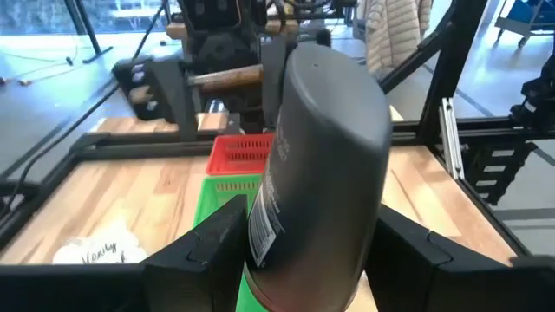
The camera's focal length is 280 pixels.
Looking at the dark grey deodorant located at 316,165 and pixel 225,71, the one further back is pixel 225,71.
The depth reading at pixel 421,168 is 0.532m.
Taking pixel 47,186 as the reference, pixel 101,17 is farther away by 3.442m.
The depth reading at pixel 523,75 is 2.968m.
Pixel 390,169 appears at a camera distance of 0.532m.
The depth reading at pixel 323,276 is 0.073m.
